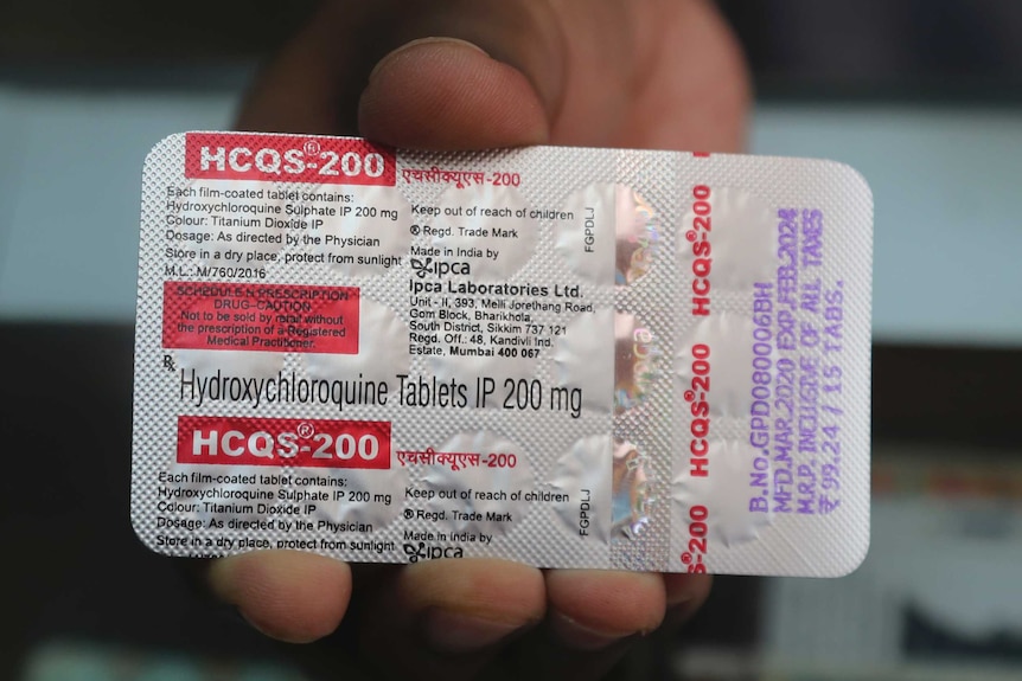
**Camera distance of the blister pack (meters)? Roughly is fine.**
The blister pack sits about 0.12 meters away.

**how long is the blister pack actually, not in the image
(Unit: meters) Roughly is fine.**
That's around 0.09 meters.

